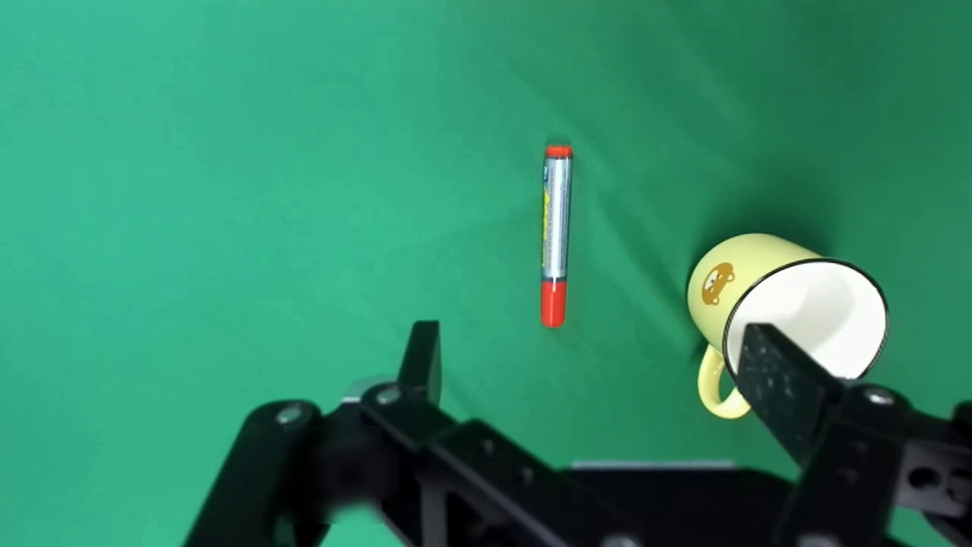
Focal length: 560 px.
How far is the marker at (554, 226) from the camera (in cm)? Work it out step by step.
Actual span: about 12.9 cm
Endpoints: (550, 327), (558, 146)
Apparent span = sqrt((558 - 550)^2 + (327 - 146)^2) = 181 px
Depth = focal length * actual span / apparent span = 560 * 12.9 / 181 = 39.9 cm
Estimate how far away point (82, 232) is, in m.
0.394
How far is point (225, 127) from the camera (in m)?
0.370
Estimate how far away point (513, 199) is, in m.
0.385
